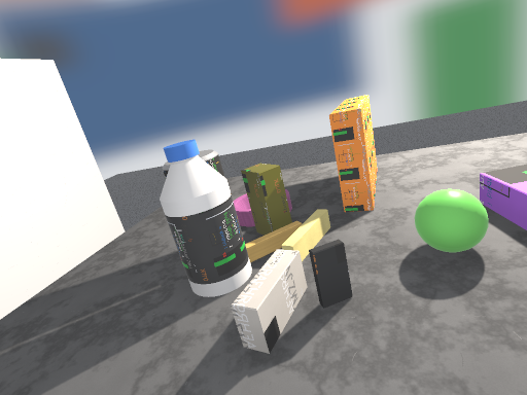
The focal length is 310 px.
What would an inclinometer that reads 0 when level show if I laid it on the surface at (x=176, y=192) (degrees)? 55
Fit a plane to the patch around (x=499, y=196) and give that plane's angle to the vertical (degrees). 0
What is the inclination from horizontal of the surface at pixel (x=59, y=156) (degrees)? 90
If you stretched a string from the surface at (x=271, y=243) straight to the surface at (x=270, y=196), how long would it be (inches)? 2
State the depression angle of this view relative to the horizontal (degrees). 19
